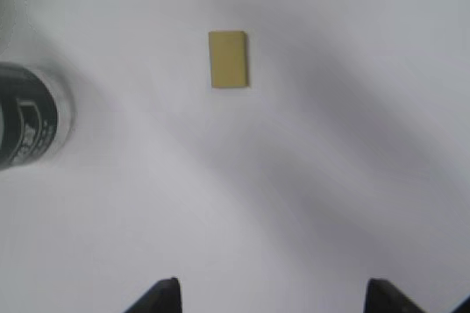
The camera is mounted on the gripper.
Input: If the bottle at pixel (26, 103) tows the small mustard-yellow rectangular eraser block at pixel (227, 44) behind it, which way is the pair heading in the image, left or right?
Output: left
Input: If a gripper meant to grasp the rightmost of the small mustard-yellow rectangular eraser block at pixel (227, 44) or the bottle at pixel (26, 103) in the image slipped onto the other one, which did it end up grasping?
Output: the bottle
